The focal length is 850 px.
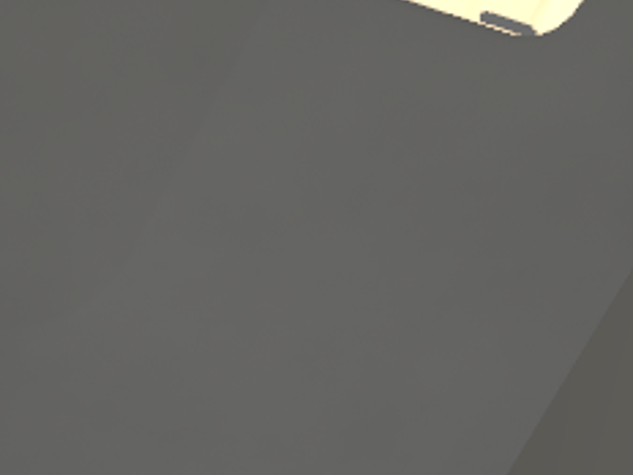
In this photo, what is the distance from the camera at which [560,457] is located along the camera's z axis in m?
0.85

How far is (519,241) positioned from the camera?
28.6 cm

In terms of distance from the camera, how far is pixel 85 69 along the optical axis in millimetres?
235

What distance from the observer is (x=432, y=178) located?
27.0 cm

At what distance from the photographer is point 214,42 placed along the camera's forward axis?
0.778 ft

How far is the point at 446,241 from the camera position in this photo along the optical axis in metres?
0.28

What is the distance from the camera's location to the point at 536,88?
260mm

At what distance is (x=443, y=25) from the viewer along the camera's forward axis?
246 mm

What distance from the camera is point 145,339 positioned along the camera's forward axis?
11.18 inches
